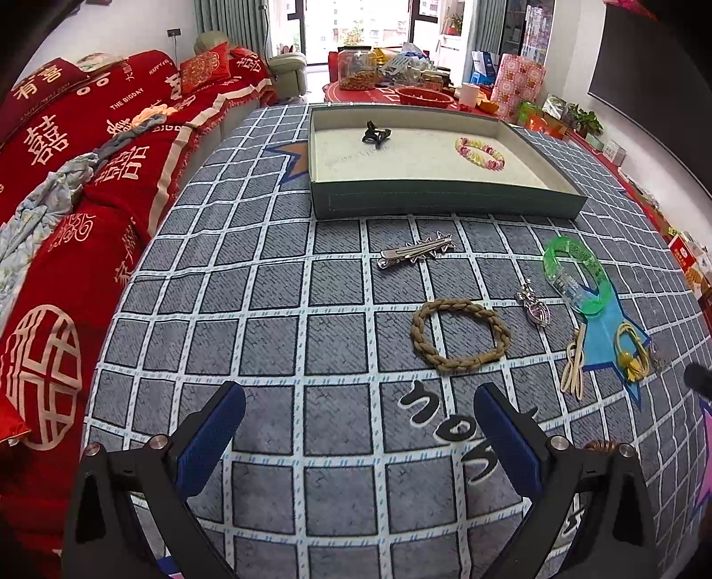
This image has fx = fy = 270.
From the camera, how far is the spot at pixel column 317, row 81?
263.2cm.

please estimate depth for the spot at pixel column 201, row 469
6.5cm.

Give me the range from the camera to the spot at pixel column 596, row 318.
16.2cm.

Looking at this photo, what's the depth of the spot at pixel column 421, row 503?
10.4cm.

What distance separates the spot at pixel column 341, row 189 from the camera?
18.6cm.

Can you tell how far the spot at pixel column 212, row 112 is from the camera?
91.6cm.

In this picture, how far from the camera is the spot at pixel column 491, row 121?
31.7cm.

